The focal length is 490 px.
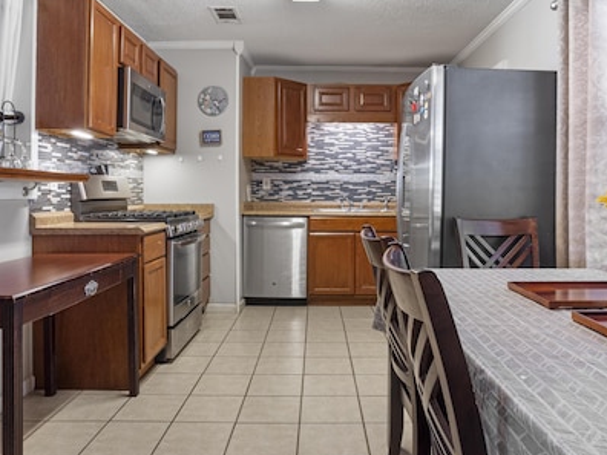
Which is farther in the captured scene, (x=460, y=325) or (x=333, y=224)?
(x=333, y=224)

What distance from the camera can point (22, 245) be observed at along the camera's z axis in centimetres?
266

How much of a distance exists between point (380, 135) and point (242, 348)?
2.89 m

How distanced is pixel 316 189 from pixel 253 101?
3.95 ft

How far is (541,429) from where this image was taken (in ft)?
2.24

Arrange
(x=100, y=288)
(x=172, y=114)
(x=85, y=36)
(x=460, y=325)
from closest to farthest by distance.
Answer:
(x=460, y=325) → (x=100, y=288) → (x=85, y=36) → (x=172, y=114)

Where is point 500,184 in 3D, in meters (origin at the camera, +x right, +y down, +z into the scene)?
(1.13, -0.25, 2.76)

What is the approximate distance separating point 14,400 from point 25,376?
4.23 ft

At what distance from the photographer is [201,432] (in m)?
2.30

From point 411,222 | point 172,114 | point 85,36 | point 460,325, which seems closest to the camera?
point 460,325

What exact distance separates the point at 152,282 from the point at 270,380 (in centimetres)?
91

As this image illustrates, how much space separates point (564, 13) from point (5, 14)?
2.85 m

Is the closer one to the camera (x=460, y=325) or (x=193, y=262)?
(x=460, y=325)

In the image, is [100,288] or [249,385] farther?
[249,385]

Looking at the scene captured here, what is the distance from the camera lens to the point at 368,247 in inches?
60.5

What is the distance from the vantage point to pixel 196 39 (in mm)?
4257

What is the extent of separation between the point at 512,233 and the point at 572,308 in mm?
1209

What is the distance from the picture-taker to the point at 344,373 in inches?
118

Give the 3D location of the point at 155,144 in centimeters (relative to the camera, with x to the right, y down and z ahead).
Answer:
(-120, -68, 399)

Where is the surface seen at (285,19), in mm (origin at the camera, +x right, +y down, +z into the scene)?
(-136, -1626, 3703)

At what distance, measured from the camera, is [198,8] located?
354 centimetres

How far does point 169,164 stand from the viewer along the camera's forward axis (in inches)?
176

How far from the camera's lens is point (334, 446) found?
216 centimetres
